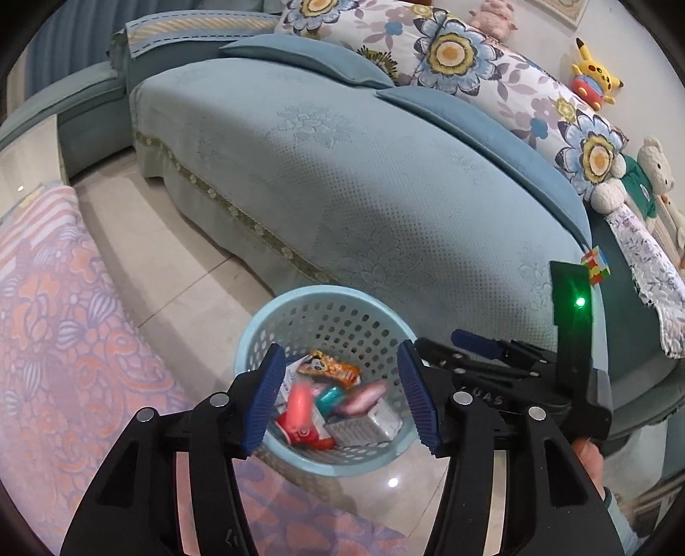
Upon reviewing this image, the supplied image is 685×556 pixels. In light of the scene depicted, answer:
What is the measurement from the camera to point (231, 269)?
25.53 inches

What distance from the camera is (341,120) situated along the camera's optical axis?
1.296 feet

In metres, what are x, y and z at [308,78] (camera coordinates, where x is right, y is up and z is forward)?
(-0.086, 0.519, 0.516)

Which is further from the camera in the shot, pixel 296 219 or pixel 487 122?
pixel 487 122

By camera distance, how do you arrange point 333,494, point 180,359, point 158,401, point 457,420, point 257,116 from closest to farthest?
point 457,420
point 158,401
point 257,116
point 333,494
point 180,359

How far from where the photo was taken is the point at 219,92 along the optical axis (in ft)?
1.31

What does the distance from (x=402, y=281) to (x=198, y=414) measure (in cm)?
35.2

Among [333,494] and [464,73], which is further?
[464,73]

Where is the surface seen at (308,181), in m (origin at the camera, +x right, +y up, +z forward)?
(-0.051, 0.150, 0.367)

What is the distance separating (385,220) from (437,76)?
26.22 inches

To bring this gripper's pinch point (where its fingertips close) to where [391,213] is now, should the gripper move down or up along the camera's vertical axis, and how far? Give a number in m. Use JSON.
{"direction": "up", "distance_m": 0.126}

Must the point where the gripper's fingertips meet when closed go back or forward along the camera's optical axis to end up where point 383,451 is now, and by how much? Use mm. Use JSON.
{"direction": "forward", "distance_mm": 155}

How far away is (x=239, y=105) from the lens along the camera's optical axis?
37.5 centimetres

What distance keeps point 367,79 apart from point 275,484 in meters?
0.83

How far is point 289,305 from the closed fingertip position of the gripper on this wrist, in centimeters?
25.2

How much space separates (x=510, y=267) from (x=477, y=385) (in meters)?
0.25

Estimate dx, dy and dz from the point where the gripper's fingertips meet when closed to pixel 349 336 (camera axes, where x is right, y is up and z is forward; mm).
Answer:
(12, -63, 344)

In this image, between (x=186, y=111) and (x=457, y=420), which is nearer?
(x=457, y=420)

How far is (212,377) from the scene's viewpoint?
48.9 centimetres

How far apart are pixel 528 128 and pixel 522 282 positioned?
1.871ft

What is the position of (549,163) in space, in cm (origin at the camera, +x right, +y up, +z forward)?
(60.7, 35.2, 53.5)

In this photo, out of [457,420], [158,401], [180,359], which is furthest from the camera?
[180,359]

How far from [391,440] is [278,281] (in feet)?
1.28

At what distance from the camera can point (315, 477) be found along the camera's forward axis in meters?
0.43

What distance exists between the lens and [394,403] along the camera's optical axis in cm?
39.3

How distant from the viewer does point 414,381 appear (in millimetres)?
95

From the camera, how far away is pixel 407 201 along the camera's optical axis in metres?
0.33
